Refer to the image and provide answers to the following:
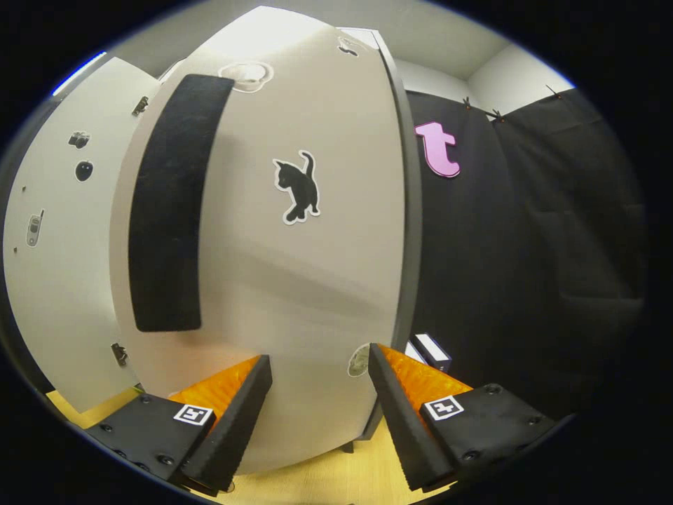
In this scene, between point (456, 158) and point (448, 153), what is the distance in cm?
3.9

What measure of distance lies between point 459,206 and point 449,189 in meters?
0.084

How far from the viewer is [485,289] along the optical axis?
73.8 centimetres

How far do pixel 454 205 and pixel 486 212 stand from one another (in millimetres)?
154

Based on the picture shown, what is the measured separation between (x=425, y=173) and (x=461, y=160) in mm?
196

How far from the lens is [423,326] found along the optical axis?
76.8 centimetres

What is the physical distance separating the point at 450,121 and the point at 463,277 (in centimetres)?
76.2

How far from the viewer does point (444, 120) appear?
2.456 ft

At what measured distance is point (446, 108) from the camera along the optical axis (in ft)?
2.443

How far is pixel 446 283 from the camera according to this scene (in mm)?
758

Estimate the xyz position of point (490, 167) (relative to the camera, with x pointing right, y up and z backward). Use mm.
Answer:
(668, 407, -725)

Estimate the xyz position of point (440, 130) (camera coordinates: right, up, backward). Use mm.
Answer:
(473, 605, -768)

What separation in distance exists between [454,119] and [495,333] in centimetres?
107.0

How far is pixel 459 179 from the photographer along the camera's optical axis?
747 millimetres

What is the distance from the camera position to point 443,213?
0.757 m

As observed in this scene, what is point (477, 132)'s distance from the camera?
72.6cm

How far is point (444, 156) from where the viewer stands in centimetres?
77.6

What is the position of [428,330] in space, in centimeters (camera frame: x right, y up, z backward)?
(36.4, -33.6, -76.6)
